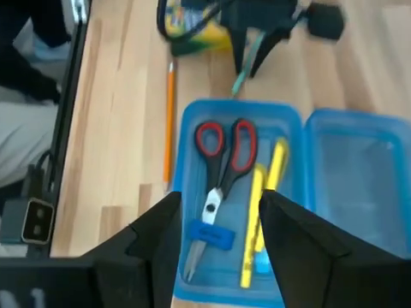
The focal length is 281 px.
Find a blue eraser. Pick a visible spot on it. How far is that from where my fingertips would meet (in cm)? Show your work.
Where the fingertips would meet: pixel (220, 204), depth: about 10.9 cm
Blue eraser: pixel (208, 235), depth: about 30.1 cm
Forward = object depth - fingertip depth = 30.1 - 10.9 = 19.2 cm
Right of the fingertips: about 0.5 cm
Down from the fingertips: about 6.6 cm
Distance = sqrt(forward^2 + right^2 + down^2) = sqrt(19.2^2 + 0.5^2 + 6.6^2) = 20.3 cm
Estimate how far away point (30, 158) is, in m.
0.627
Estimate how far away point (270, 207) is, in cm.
9.2
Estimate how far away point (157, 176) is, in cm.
34.0
